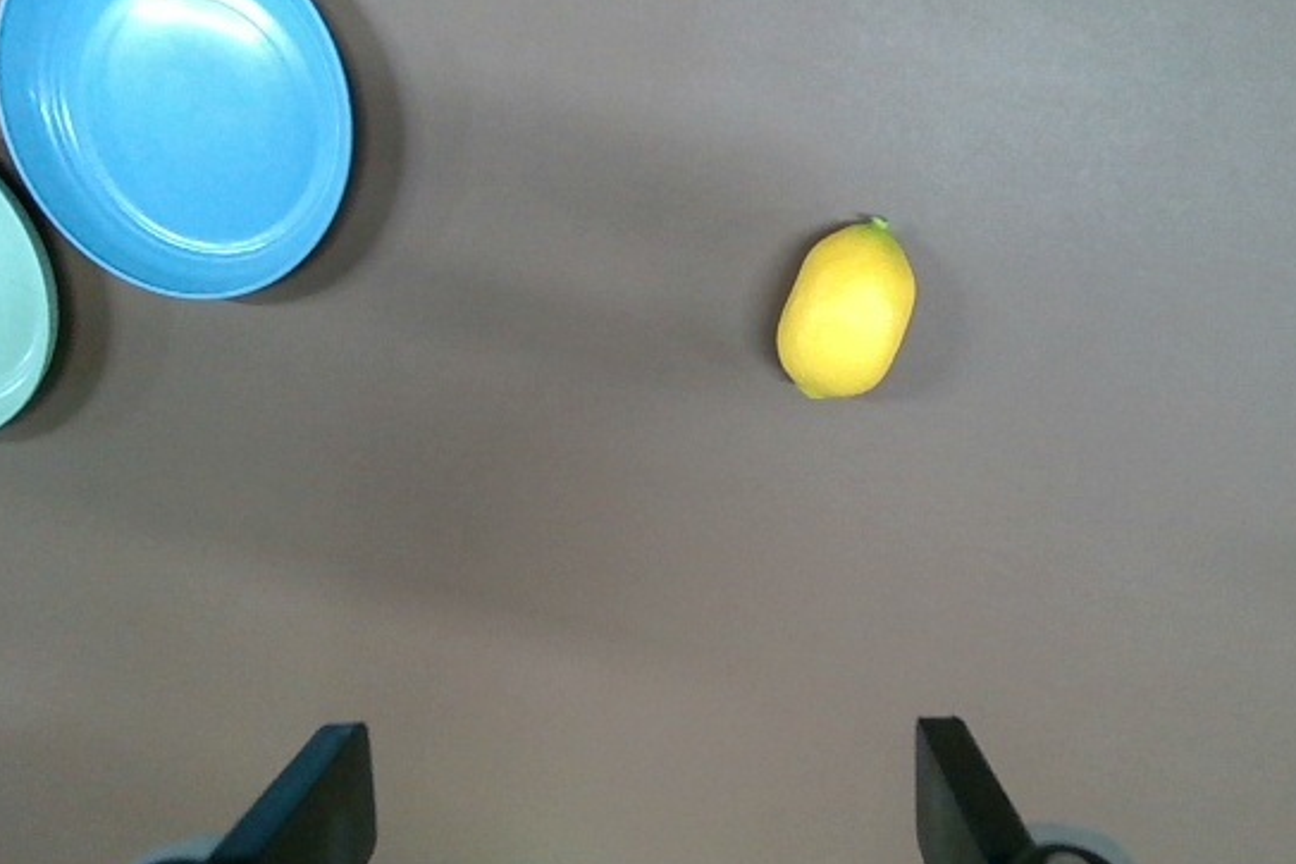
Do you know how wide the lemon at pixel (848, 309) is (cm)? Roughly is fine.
6
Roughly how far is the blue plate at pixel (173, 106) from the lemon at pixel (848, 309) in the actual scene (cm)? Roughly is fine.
38
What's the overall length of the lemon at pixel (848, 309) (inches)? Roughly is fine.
4
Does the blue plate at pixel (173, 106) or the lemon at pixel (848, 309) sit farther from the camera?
blue plate
